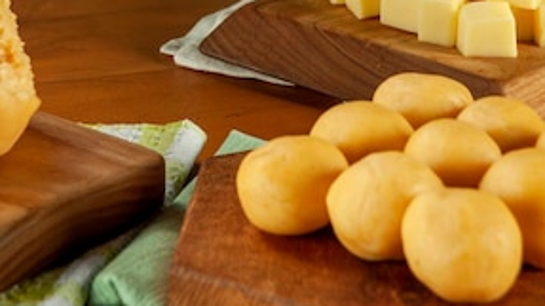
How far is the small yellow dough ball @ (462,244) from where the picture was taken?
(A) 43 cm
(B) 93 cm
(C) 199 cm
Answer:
B
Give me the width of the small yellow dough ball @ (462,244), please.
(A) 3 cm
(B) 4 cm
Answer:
B
